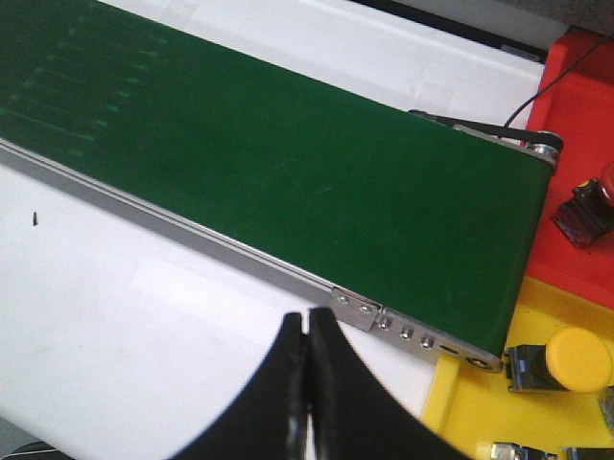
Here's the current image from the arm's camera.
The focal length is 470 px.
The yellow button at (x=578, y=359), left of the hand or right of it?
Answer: right
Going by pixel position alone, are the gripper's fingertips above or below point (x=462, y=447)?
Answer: above
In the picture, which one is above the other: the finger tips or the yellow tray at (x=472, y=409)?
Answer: the finger tips
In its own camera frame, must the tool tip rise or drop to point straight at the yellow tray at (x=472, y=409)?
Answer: down
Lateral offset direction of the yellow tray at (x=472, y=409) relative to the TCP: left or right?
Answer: right
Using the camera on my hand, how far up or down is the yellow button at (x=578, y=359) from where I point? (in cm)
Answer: down 10.2 centimetres
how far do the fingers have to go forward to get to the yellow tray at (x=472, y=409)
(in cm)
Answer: 16.7 centimetres
